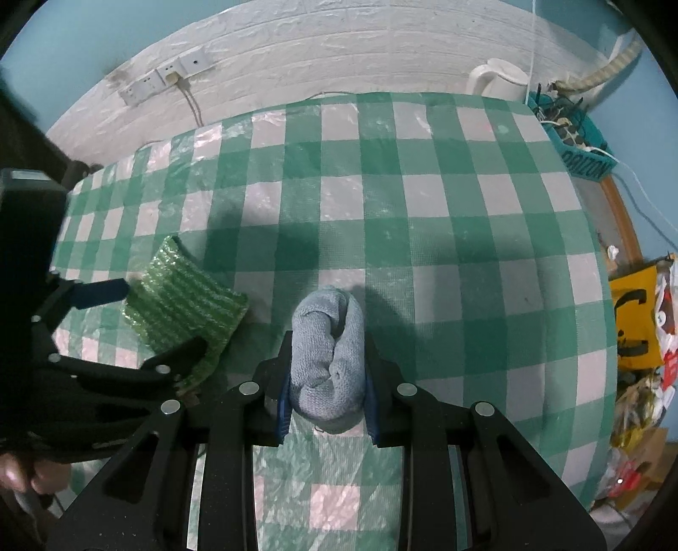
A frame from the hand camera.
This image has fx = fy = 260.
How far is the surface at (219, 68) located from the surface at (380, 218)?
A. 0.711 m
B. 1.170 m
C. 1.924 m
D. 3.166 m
A
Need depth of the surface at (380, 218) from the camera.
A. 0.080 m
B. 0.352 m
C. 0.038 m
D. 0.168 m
D
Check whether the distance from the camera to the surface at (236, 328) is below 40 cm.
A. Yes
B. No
A
